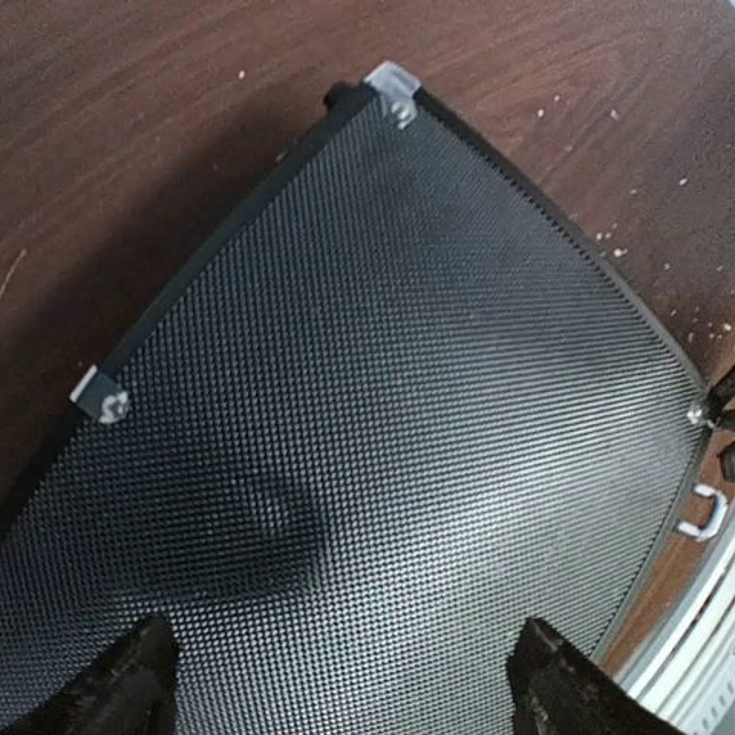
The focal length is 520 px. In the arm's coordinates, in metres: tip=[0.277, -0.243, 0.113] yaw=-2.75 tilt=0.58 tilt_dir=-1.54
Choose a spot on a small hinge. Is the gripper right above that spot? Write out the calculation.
Small hinge: pixel (98, 394)
Where the gripper would land: (306, 589)
Offset right in the picture ≈ -0.057 m
Offset up in the picture ≈ 0.054 m
Picture right, in the arm's axes = (cos(yaw), sin(yaw)) = (cos(-2.75), sin(-2.75)) = (-0.924, -0.382)
Picture up, in the arm's axes = (-sin(yaw), cos(yaw)) = (0.382, -0.924)
Move = offset right × picture right + offset up × picture up = -0.057 × (-0.924, -0.382) + 0.054 × (0.382, -0.924) = (0.073, -0.028) m
New position = tip + move = (0.277, -0.243) + (0.073, -0.028) = (0.350, -0.271) m
Length of the move = √(0.073² + (-0.028)²) = 0.078 m
Lined up (within 0.02 m)? 0.078 ≥ 0.02, so no
